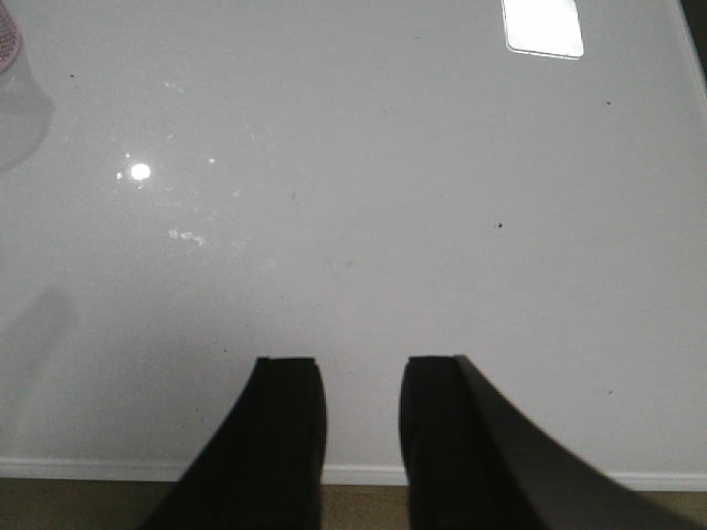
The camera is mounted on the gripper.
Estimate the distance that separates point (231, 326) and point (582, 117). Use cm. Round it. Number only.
33
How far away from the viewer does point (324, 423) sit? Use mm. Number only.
102
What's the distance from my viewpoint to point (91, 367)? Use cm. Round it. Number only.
32
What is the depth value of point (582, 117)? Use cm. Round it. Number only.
45
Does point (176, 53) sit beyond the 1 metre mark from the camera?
no
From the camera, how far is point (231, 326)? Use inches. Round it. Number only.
13
